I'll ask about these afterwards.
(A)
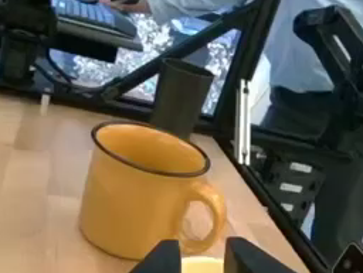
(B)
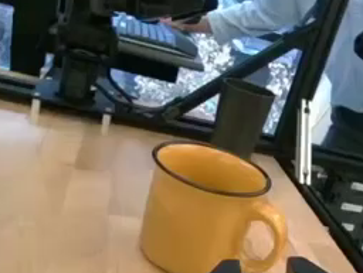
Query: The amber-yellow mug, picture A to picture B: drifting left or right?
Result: Right.
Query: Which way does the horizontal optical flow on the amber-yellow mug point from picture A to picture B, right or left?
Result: Right.
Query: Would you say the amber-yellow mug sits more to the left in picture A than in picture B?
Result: Yes.
